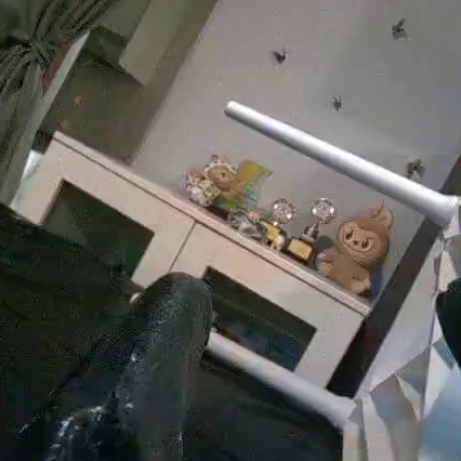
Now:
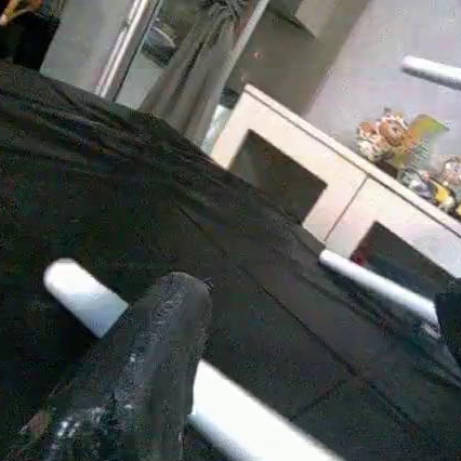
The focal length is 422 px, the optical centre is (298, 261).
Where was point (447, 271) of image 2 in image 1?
[282, 308]
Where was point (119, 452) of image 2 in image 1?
on the gripper
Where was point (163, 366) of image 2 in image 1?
on the gripper
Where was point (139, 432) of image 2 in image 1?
on the gripper
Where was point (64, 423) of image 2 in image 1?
on the gripper
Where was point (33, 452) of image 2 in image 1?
on the gripper
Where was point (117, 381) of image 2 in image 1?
on the gripper
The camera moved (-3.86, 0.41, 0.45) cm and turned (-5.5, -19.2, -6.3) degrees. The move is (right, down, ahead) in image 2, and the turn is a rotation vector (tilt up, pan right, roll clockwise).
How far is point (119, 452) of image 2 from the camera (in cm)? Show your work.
Same point in image 1: it moves with the camera, so can't triangulate
Depth by eye ~ 5.4 cm
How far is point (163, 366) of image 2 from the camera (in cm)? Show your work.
Same point in image 1: it moves with the camera, so can't triangulate
Depth by eye ~ 6.6 cm
